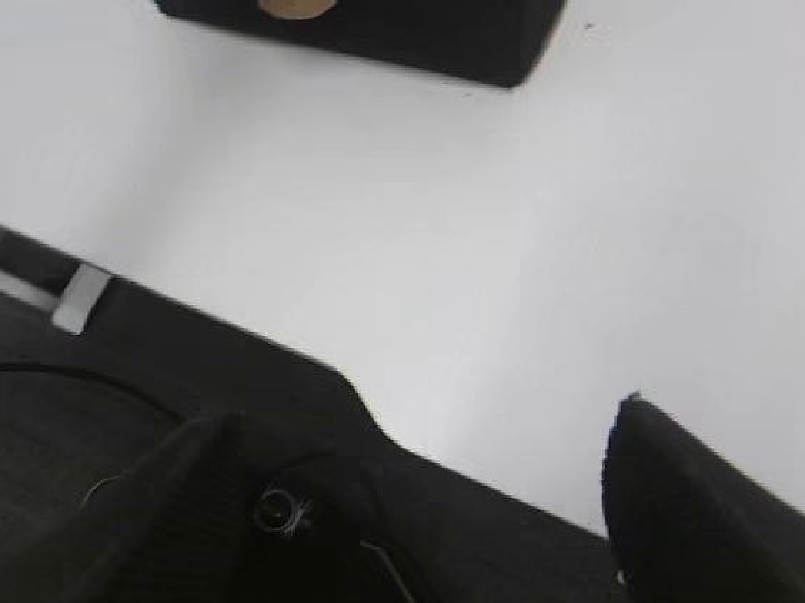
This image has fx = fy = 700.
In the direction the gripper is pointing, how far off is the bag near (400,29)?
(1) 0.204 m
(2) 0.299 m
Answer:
2
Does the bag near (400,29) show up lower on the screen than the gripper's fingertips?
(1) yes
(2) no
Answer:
2
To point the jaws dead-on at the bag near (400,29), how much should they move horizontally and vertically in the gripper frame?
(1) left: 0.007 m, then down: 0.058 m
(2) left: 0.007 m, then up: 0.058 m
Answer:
2
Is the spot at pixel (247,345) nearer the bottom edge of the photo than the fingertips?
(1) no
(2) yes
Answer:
1
